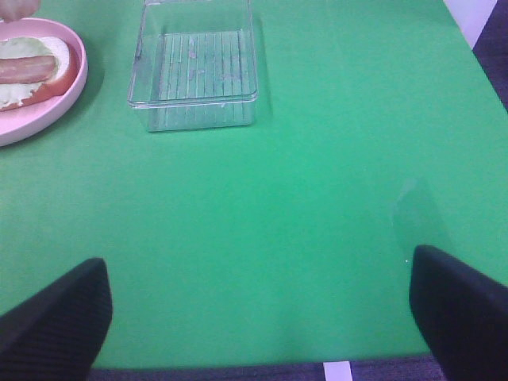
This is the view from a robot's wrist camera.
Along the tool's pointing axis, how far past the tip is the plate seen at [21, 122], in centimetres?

About 33.4 cm

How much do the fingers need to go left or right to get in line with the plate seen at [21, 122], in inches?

Left: 9.7 in

